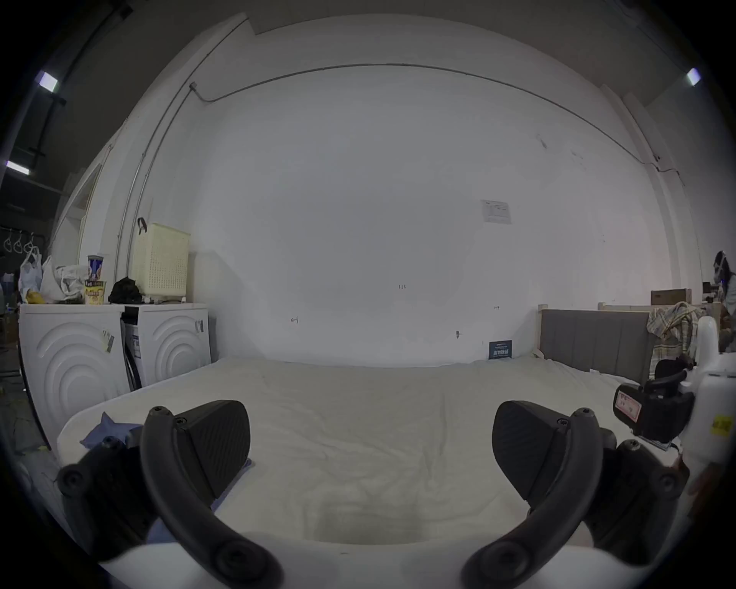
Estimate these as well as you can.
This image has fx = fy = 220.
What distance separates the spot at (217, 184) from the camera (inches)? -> About 52.9 in.
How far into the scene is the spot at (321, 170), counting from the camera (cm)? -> About 130.1 cm.
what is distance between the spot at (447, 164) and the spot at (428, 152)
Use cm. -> About 15.5 cm.
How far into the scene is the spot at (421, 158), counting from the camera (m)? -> About 1.268 m.
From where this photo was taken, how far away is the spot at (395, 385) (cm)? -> About 88.3 cm.
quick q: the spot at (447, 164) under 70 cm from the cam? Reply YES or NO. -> NO.
